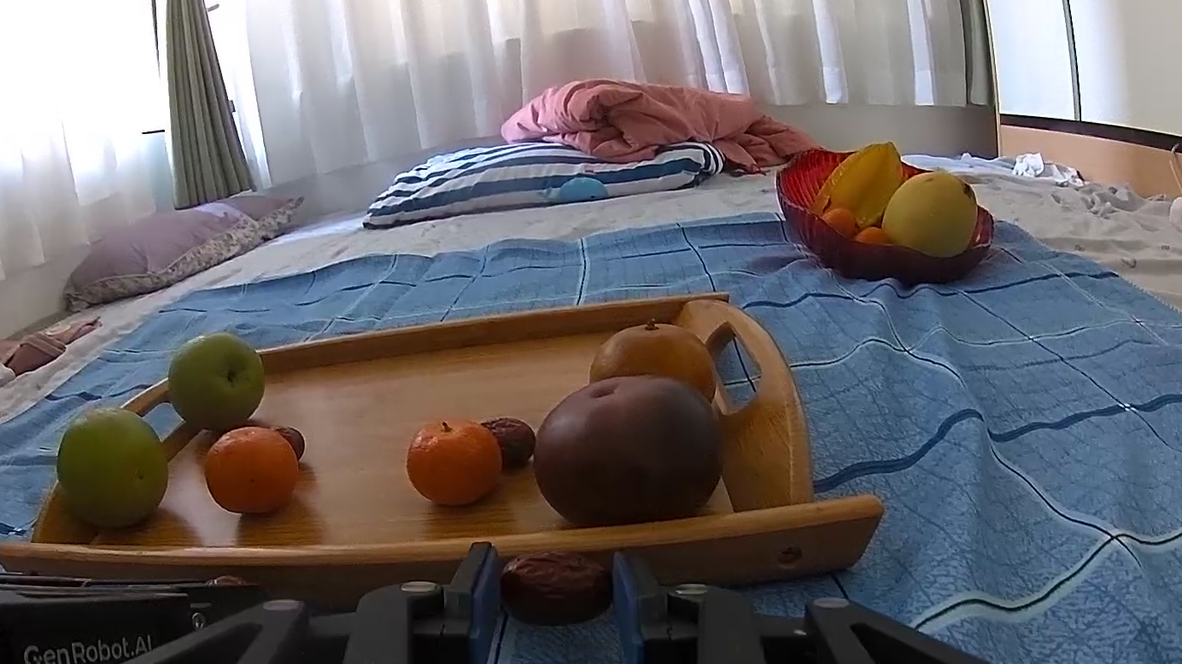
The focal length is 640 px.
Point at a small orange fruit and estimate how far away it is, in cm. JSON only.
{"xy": [457, 455], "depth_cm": 23.7}
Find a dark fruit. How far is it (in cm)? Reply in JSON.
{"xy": [632, 447], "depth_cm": 19.9}
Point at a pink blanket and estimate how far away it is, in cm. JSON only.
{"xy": [613, 119], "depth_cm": 112.7}
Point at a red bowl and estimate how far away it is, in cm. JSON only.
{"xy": [808, 170], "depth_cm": 57.9}
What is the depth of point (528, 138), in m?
1.33
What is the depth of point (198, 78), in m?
1.42
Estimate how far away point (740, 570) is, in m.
0.19
